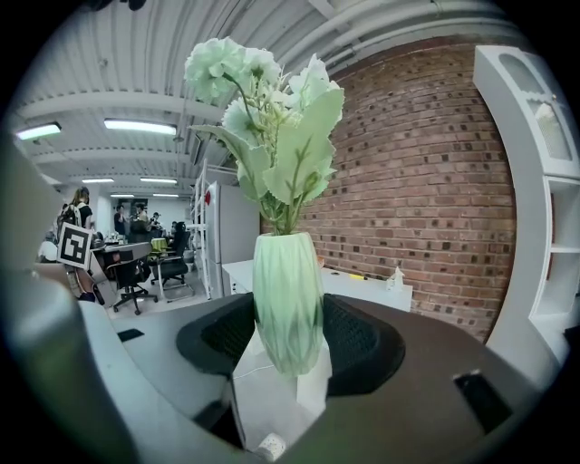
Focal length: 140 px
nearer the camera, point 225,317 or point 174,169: point 225,317
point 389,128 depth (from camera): 0.625 m
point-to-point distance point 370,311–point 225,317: 0.078 m
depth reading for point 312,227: 1.131 m
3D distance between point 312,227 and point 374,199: 0.531 m
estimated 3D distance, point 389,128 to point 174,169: 5.295 m
